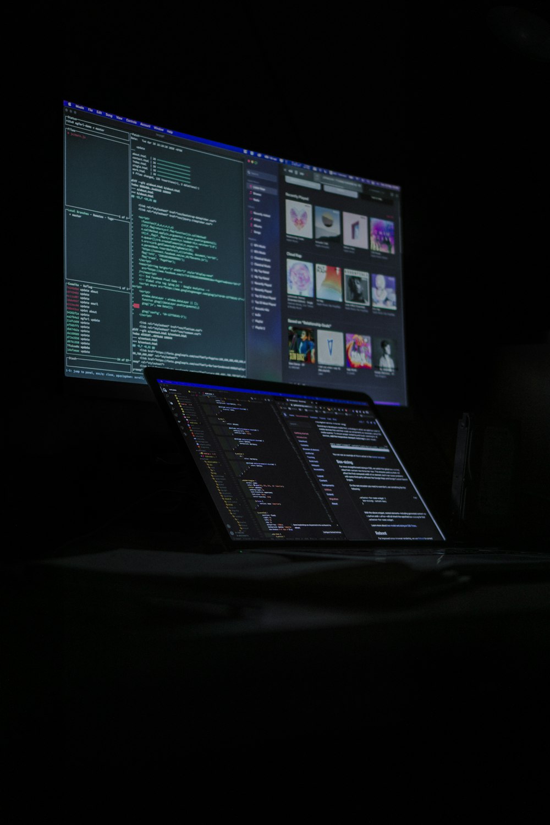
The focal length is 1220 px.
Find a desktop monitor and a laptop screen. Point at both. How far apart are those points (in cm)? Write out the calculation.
Desktop monitor: at (227, 262), depth ~ 159.8 cm
Laptop screen: at (297, 463), depth ~ 137.7 cm
Offset across the image ~ 26.9 cm
Depth offset = 159.8 - 137.7 = 22.1 cm
Straight-line distance = sqrt(offset across the image**2 + depth offset**2) = sqrt(26.9**2 + 22.1**2) = 34.8 cm
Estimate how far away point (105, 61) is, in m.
1.64
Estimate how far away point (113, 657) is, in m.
0.93
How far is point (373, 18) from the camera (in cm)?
199.2
